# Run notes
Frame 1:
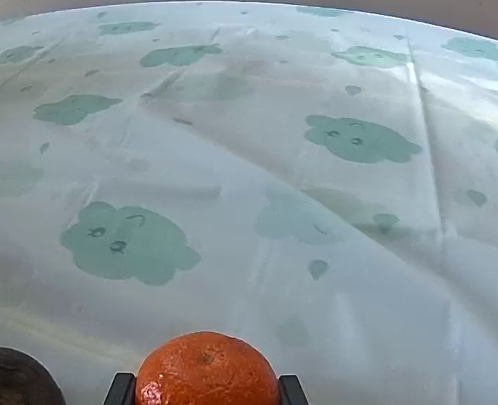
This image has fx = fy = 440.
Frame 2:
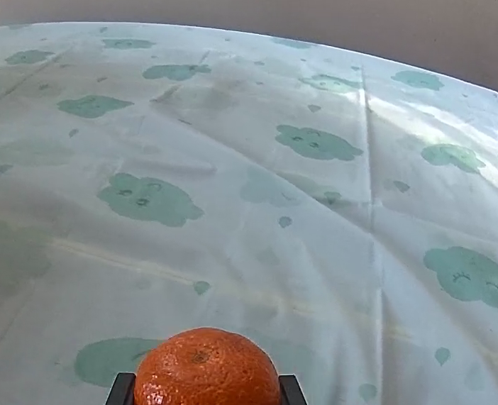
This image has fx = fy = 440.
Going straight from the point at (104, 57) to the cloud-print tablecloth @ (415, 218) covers 0.37 m.
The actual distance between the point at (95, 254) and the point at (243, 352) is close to 0.14 m.
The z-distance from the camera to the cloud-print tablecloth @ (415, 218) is 0.26 m.
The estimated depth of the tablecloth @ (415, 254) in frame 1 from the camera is 0.17 m.
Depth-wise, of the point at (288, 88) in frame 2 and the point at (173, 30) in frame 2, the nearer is the point at (288, 88) in frame 2.
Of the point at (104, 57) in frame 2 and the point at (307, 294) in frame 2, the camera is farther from the point at (104, 57) in frame 2.
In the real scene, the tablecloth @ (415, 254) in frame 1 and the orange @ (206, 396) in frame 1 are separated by 0.11 m, point to point.
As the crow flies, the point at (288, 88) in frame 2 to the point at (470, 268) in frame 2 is 0.24 m.
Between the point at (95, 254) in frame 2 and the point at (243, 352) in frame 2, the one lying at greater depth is the point at (95, 254) in frame 2.
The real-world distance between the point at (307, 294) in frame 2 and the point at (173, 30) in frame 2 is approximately 0.45 m.
